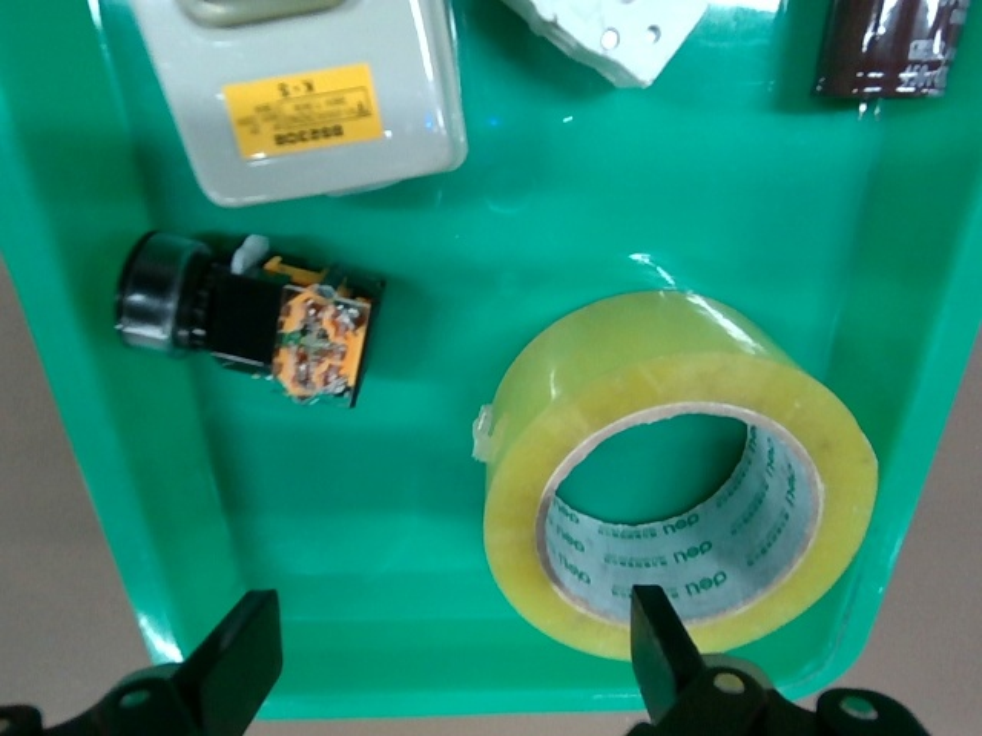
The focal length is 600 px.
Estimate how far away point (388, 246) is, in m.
0.18
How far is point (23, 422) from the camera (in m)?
0.21
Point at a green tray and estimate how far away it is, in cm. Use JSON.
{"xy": [724, 184], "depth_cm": 17.4}
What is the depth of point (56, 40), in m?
0.14
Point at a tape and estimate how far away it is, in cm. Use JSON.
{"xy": [748, 558], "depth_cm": 19.4}
